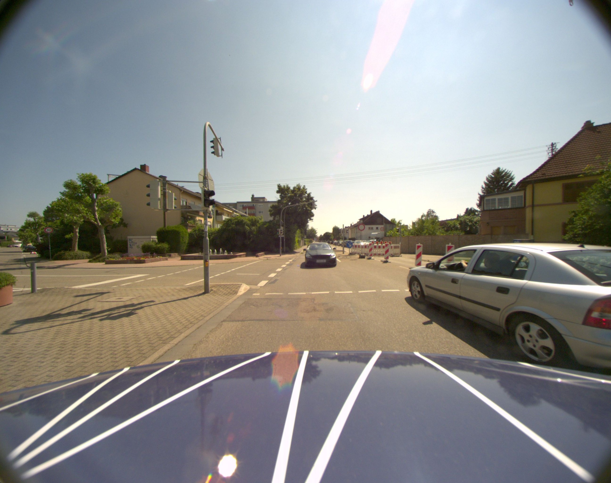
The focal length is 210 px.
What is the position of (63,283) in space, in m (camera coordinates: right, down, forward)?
(-11.11, 1.82, 9.82)

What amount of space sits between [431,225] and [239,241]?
1069 inches

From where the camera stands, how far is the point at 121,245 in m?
26.4

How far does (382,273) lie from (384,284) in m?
2.49

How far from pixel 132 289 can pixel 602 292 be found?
11.4 meters

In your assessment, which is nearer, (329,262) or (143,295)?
(143,295)

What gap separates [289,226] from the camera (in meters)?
29.8

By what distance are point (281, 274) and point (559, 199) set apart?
75.6 ft

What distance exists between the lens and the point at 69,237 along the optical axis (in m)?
23.4

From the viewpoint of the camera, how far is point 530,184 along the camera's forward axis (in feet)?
58.9

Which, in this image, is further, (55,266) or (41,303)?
(55,266)

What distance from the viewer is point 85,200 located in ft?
64.4

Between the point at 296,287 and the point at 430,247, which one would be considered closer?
the point at 296,287

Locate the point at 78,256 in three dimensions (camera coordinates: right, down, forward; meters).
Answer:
(-24.74, 1.30, 23.27)

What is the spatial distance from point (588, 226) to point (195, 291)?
19.0m

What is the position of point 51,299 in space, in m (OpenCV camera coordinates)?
(-8.00, 1.75, 6.74)

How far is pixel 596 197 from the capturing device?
11682 millimetres

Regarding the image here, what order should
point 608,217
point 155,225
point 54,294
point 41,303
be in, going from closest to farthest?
point 41,303, point 54,294, point 608,217, point 155,225

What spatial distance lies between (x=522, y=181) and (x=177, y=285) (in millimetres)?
26239

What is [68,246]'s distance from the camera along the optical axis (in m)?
26.8

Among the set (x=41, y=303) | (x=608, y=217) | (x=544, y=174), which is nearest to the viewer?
(x=41, y=303)

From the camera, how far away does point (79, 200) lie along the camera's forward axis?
18.6 meters

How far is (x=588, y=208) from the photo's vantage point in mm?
12175
